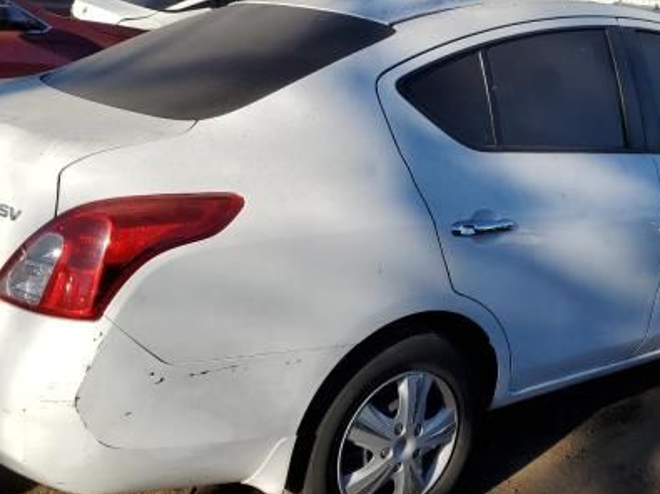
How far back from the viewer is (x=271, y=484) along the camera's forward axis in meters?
2.59

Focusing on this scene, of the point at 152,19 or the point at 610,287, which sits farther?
the point at 152,19

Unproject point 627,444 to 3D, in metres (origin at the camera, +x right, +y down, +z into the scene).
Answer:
(1.14, 0.76, 3.58)

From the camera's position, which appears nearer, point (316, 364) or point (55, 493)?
point (316, 364)

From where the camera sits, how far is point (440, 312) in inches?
108

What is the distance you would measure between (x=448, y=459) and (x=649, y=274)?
3.27 ft

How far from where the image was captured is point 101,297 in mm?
2264

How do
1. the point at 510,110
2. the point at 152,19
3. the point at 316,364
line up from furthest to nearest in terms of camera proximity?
the point at 152,19 > the point at 510,110 > the point at 316,364

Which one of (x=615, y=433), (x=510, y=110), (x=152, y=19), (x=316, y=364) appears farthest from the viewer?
(x=152, y=19)

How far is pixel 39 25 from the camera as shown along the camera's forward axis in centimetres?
573

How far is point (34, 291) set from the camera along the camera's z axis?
2346 millimetres

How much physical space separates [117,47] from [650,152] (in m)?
1.97

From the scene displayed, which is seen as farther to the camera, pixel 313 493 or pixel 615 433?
pixel 615 433

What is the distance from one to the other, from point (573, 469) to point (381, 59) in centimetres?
164

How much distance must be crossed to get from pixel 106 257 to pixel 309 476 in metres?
0.86

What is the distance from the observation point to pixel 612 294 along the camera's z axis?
10.5 feet

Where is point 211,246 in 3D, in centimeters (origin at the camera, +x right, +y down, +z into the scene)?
(-28, 0, 233)

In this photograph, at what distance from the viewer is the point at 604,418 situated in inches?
149

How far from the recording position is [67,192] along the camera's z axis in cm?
235

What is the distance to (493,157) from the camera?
9.45ft

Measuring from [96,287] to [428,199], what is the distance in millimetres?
951

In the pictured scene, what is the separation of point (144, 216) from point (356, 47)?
92 centimetres

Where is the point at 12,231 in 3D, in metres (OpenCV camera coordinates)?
(-0.79, -0.04, 2.45)
